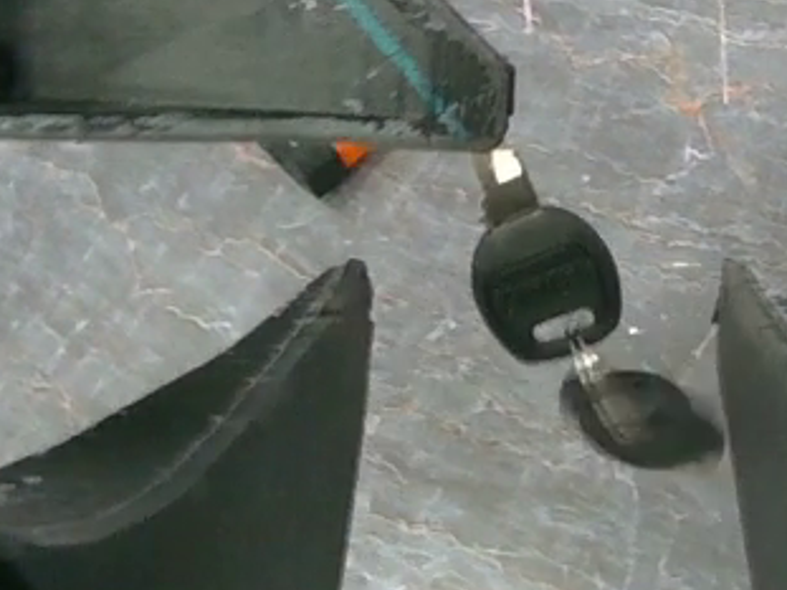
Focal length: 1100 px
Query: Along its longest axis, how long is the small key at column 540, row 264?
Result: 3.2 cm
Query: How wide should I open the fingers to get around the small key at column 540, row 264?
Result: 2.0 cm
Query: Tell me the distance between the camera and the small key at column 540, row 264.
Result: 16.4 cm
